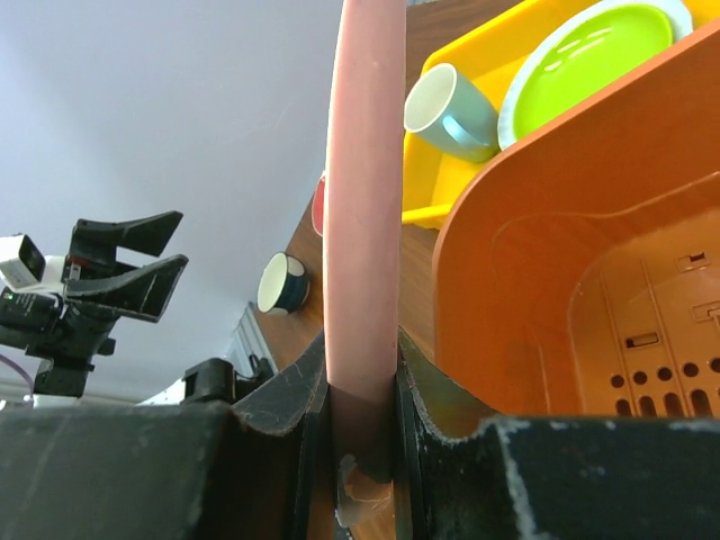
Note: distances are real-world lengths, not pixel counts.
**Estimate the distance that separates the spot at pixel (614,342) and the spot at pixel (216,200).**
Straight line: 75.4 cm.

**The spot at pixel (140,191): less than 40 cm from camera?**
no

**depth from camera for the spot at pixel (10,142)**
Around 69.8 cm.

